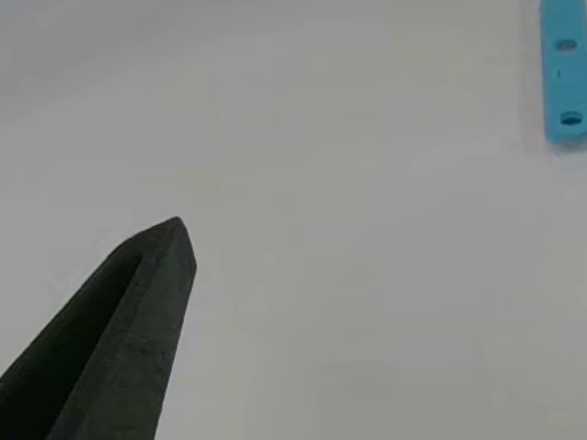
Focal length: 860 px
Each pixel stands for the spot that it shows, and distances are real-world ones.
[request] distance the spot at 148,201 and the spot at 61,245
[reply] approx 3.7 centimeters
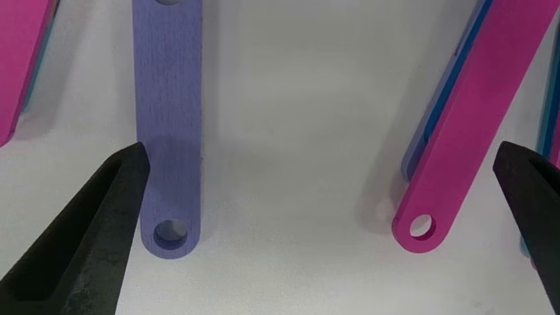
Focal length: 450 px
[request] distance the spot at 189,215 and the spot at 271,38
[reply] approx 5.9 centimeters
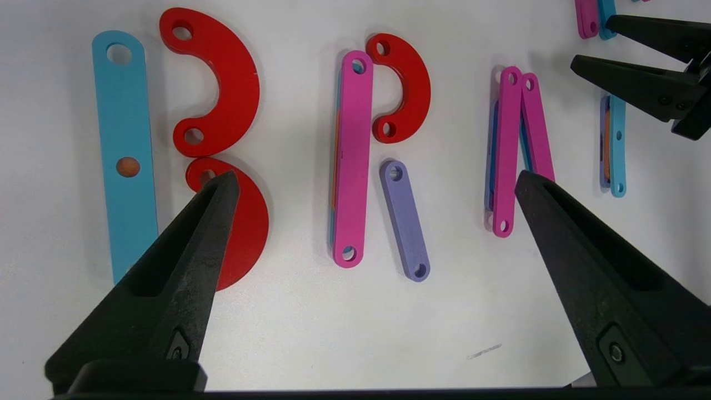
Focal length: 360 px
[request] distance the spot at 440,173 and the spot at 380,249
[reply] approx 7.1 centimeters
